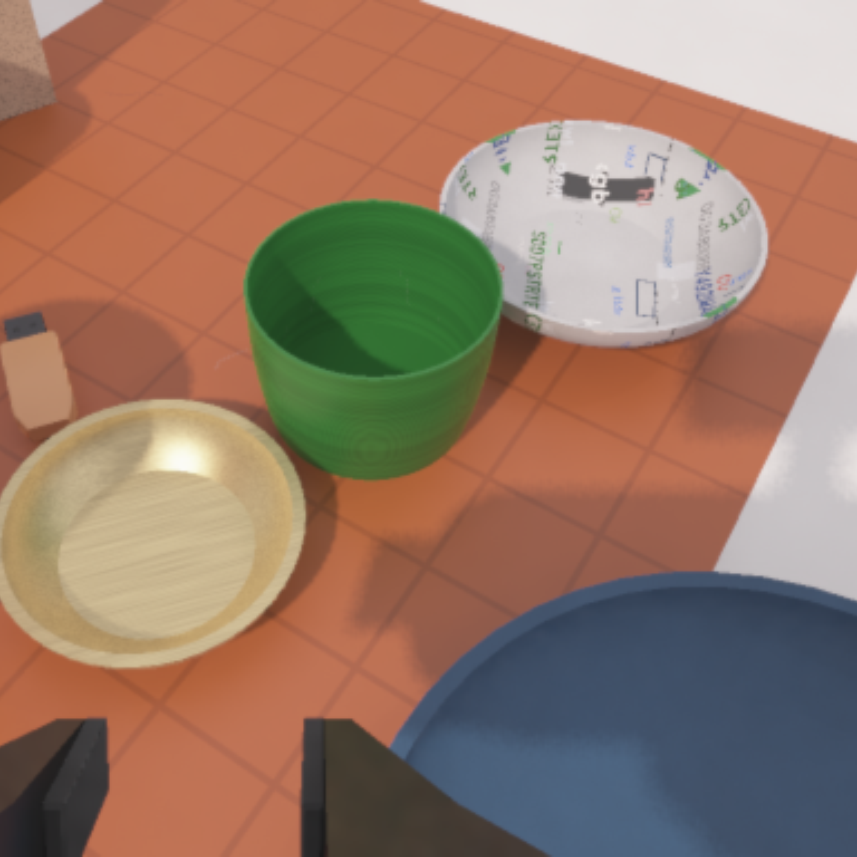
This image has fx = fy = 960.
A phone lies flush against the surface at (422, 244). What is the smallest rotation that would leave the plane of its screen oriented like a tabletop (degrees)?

88°

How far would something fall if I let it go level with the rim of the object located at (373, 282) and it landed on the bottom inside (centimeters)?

5 cm

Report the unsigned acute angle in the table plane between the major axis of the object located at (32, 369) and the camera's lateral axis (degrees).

66°

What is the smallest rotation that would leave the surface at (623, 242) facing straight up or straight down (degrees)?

0°

